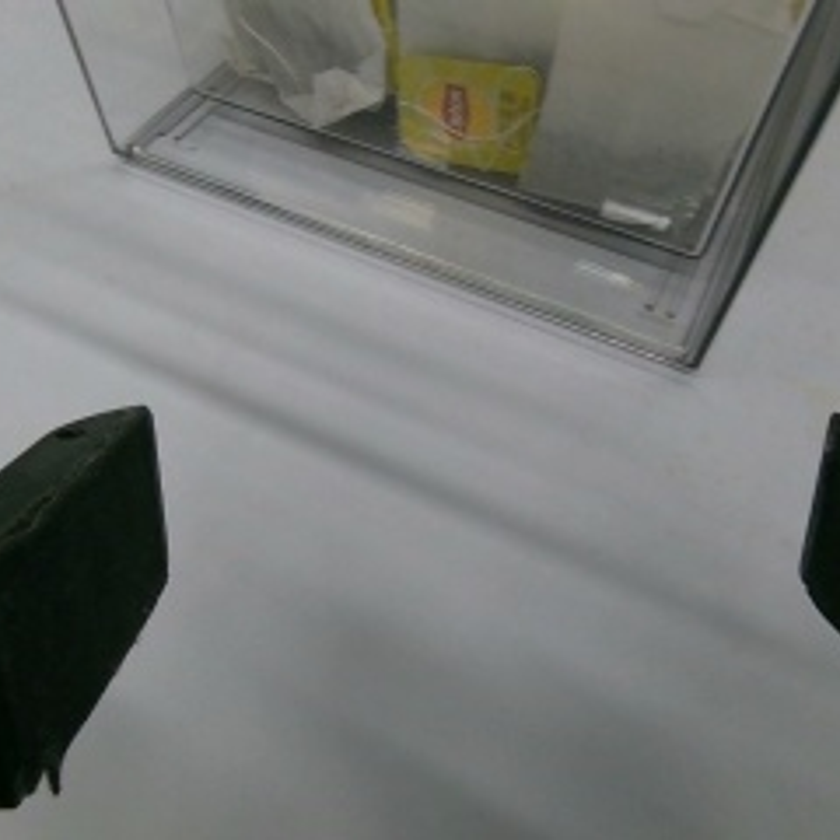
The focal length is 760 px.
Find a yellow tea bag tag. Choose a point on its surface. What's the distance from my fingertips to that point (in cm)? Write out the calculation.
Where the fingertips would meet: pixel (479, 464), depth ≈ 11.2 cm
Yellow tea bag tag: pixel (474, 106), depth ≈ 16.7 cm
Ahead = object depth - fingertip depth = 16.7 - 11.2 = 5.5 cm
Right of the fingertips ≈ 0.3 cm
Down from the fingertips ≈ -7.5 cm
Total distance = sqrt(ahead^2 + right^2 + down^2) = sqrt(5.5^2 + 0.3^2 + (-7.5)^2) = 9.3 cm
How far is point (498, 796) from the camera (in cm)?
11.6
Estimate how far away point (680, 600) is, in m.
0.13
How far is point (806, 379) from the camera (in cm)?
16.1
